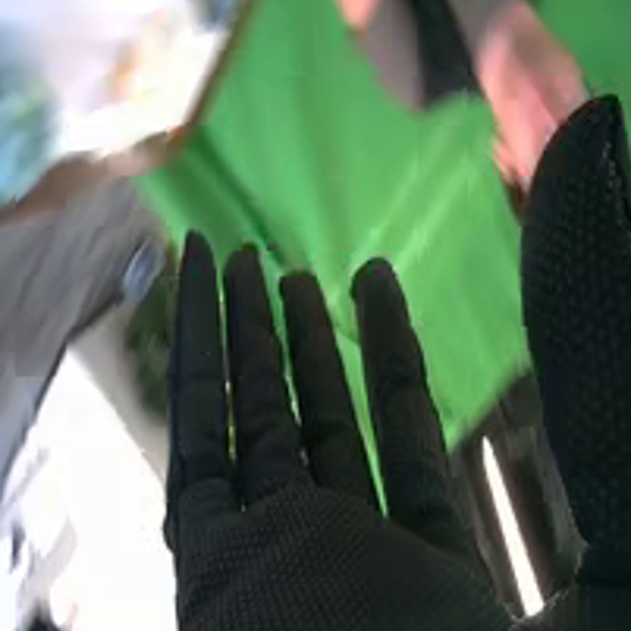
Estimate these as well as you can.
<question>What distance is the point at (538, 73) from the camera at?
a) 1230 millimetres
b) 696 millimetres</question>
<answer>b) 696 millimetres</answer>
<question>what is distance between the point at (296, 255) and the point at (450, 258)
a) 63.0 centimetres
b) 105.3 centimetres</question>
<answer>a) 63.0 centimetres</answer>
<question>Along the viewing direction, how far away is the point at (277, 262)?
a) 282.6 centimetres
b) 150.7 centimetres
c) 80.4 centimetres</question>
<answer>b) 150.7 centimetres</answer>
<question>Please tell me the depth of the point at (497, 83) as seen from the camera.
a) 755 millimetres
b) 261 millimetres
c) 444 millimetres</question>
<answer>a) 755 millimetres</answer>
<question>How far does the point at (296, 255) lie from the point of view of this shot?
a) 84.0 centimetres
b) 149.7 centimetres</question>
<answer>b) 149.7 centimetres</answer>
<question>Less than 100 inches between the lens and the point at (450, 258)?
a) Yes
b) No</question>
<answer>a) Yes</answer>
